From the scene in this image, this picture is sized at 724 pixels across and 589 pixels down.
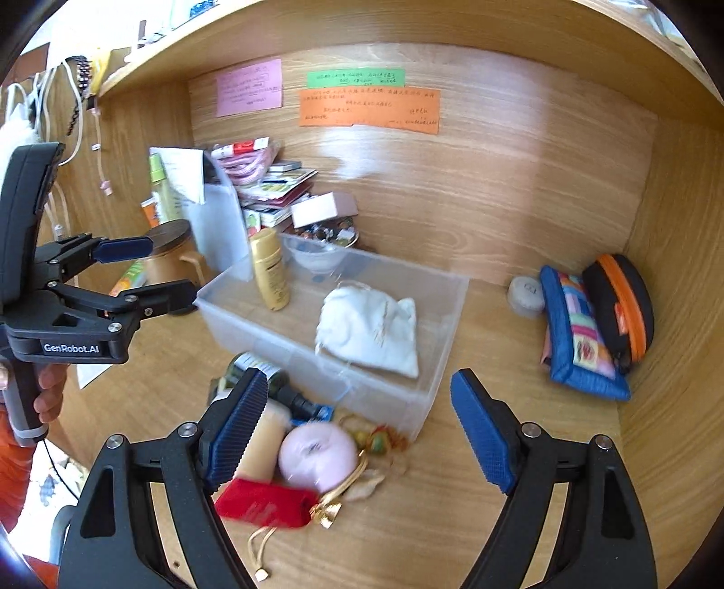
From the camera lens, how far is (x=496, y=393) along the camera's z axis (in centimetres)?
25.7

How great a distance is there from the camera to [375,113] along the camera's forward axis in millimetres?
316

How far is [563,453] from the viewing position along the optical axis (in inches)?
2.21

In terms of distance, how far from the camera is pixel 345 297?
27.6 cm

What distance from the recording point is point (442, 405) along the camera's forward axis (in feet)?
0.83

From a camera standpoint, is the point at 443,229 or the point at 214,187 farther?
the point at 443,229

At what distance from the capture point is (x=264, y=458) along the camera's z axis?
0.582 feet

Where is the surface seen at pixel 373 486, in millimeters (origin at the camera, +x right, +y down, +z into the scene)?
(12, 150, 191)

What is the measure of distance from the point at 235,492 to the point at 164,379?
0.19 meters

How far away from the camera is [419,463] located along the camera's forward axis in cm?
20.6

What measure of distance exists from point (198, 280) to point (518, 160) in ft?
1.48

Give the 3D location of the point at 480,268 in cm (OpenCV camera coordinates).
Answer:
(18.6, -4.9, 39.2)

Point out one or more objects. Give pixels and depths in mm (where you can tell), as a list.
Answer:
- gold bottle [270, 267]: 321 mm
- cream tube [265, 446]: 182 mm
- red pouch [263, 503]: 141 mm
- white cloth pouch [371, 331]: 259 mm
- black-orange zip case [625, 304]
- small round tin [525, 295]: 340 mm

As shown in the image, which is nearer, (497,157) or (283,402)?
(283,402)

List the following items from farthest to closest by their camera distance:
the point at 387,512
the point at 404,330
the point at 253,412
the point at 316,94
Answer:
the point at 316,94 > the point at 404,330 > the point at 387,512 > the point at 253,412

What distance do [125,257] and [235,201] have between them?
0.604 feet

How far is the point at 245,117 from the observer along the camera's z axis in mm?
377

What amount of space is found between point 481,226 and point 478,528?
359 millimetres
